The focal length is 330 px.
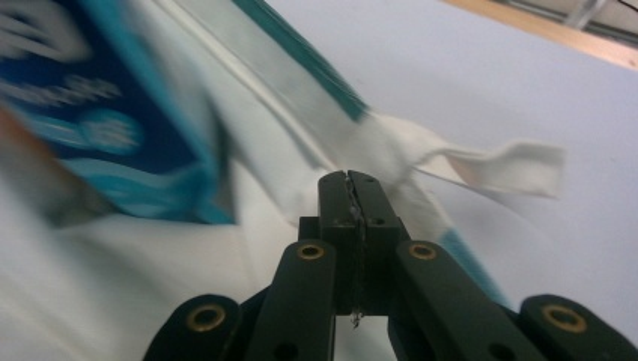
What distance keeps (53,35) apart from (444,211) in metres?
0.182

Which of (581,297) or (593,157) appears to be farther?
(593,157)

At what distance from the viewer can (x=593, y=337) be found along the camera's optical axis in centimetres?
5.1

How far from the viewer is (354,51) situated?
263mm

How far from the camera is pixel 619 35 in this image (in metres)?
1.230

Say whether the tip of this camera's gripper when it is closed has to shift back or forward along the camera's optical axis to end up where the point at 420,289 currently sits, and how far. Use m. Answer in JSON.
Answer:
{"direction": "back", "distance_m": 0.052}

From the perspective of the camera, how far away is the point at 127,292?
0.135 m

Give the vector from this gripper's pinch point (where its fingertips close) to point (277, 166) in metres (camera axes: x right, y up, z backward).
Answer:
(-0.028, 0.015, -0.044)

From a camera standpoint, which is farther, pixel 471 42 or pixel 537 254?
pixel 471 42

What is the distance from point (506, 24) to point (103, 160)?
1.021 feet

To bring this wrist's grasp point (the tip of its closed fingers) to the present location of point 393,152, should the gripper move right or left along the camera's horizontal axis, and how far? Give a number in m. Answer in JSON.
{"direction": "right", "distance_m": 0.025}

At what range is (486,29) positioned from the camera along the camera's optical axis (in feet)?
0.893

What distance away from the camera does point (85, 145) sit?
0.359 feet

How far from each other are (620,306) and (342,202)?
0.533 ft

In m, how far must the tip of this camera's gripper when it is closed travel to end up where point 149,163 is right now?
0.071

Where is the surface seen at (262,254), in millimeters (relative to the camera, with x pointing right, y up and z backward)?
(-24, -32, -141)

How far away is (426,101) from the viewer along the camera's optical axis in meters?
0.231

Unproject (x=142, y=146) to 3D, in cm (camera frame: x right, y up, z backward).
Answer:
(-5.9, 1.2, -11.0)

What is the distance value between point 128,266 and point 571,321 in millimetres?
151

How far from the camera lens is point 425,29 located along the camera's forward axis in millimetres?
275

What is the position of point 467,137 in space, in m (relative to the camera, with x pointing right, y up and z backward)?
(0.098, 0.029, -0.213)

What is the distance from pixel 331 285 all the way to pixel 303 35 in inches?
10.23

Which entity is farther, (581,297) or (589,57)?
(589,57)

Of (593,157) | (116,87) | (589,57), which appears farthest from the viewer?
(589,57)

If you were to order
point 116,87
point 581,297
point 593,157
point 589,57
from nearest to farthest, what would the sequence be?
point 116,87
point 581,297
point 593,157
point 589,57

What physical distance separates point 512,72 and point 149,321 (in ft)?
0.913

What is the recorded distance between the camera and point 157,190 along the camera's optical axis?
12.8 centimetres
